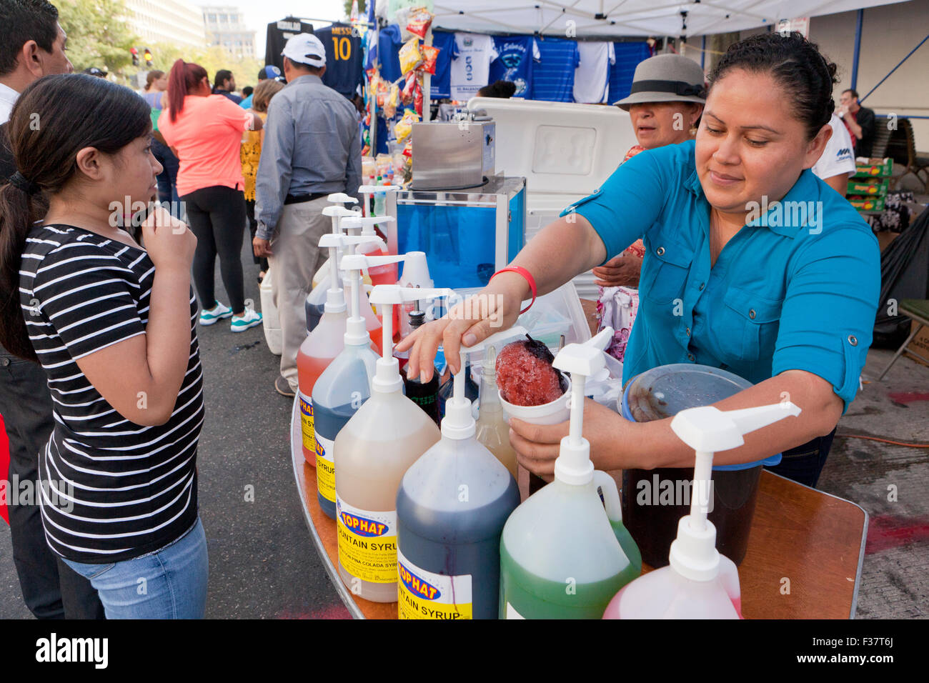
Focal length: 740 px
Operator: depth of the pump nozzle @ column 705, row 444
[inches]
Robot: About 28.4in.
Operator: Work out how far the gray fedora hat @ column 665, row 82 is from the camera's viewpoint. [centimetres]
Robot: About 231.0cm.
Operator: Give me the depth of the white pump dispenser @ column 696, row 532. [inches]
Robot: About 29.6in.
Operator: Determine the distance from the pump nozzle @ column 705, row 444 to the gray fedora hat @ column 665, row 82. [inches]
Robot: About 73.6in.
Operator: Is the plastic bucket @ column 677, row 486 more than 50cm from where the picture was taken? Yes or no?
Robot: Yes.
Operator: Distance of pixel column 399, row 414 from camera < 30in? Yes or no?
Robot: No.
